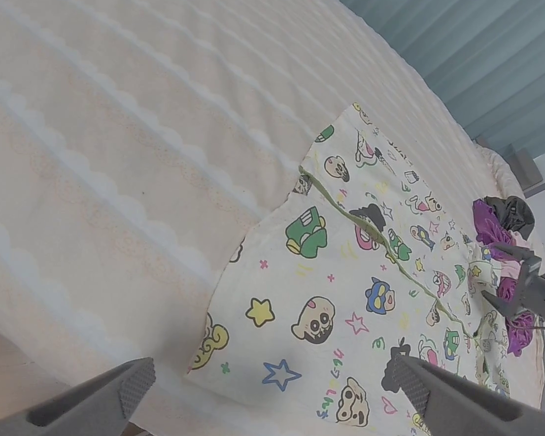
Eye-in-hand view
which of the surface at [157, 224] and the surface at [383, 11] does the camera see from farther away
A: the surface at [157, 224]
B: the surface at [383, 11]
B
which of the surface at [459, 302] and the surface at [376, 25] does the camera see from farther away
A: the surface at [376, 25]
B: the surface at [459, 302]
A
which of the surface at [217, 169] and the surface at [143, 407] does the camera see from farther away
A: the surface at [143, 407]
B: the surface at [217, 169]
B
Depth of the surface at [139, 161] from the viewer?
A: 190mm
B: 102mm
A
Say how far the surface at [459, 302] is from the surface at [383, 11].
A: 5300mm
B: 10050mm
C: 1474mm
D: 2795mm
C
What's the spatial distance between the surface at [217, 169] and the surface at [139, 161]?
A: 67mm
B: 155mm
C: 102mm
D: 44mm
A
